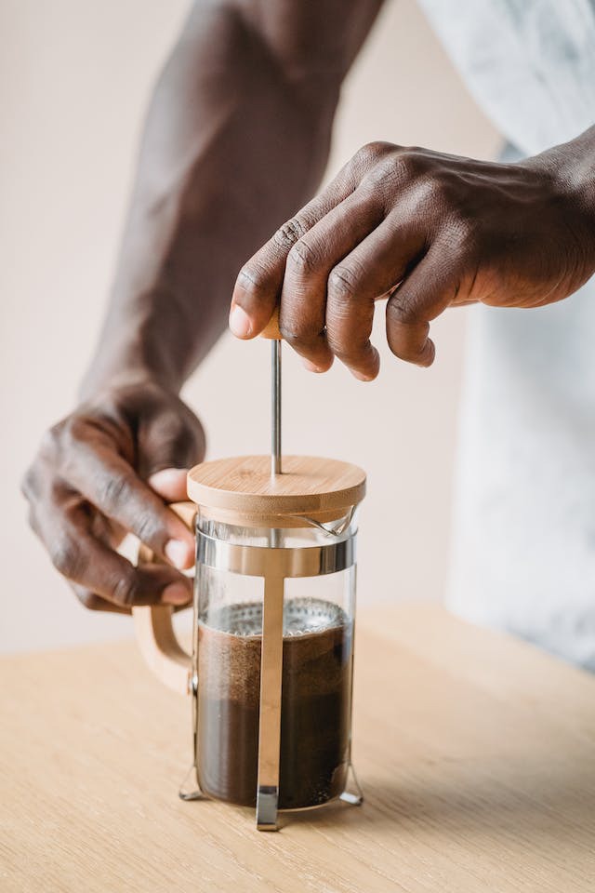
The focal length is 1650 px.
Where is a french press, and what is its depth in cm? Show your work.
Location: (268, 628)
Edge pixels: (264, 829), (275, 334)
Span in pixels = sqrt((275 - 264)^2 + (829 - 334)^2) = 495 px
Physical span: about 22.9 cm
Distance from the camera = focal length * physical span / span in pixels = 1650 * 22.9 / 495 = 76.3 cm
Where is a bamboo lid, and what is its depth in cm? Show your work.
Location: (277, 491)
Edge pixels: (188, 487), (364, 487)
Span in pixels = 364 - 188 = 176 px
Physical span: about 8.0 cm
Distance from the camera = focal length * physical span / span in pixels = 1650 * 8.0 / 176 = 75.0 cm
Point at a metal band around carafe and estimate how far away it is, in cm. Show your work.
Location: (274, 557)
Edge pixels: (196, 555), (354, 559)
Span in pixels = sqrt((354 - 196)^2 + (559 - 555)^2) = 158 px
Physical span: about 7.2 cm
Distance from the camera = focal length * physical span / span in pixels = 1650 * 7.2 / 158 = 75.2 cm
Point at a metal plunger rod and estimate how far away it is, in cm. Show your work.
Location: (275, 406)
Edge pixels: (273, 476), (275, 339)
Span in pixels = sqrt((275 - 273)^2 + (476 - 339)^2) = 137 px
Physical span: about 6.4 cm
Distance from the camera = focal length * physical span / span in pixels = 1650 * 6.4 / 137 = 77.1 cm
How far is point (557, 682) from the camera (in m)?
0.96
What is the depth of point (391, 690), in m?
0.93
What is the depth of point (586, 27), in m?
0.97
